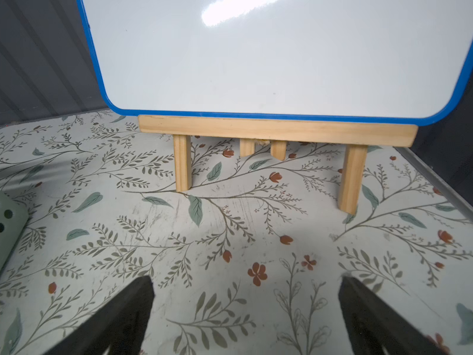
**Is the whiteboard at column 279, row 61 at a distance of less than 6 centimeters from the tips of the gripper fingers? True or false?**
False

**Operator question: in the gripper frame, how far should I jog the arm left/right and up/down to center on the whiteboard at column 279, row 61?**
Right: 2.0 centimeters, then up: 9.2 centimeters

